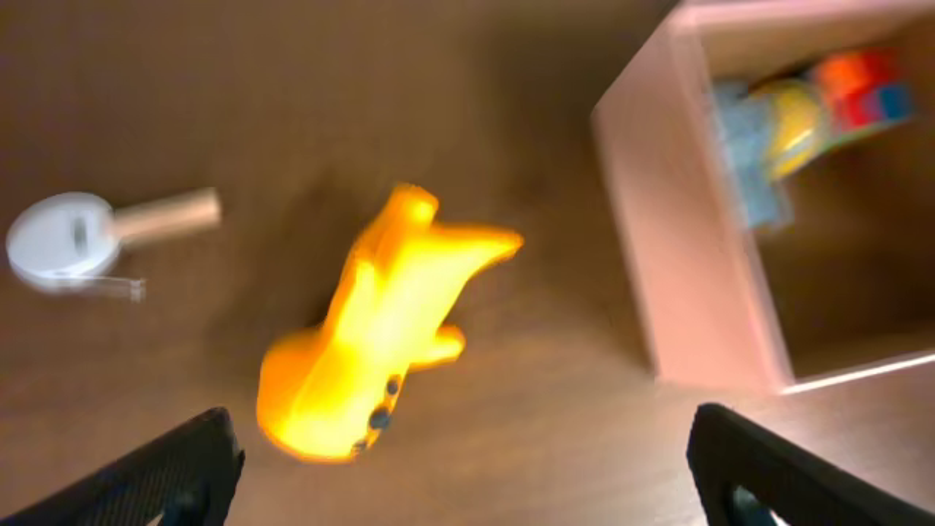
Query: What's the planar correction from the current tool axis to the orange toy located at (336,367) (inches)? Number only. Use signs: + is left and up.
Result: (2.3, -2.5)
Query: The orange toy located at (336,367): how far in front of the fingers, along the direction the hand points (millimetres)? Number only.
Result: 100
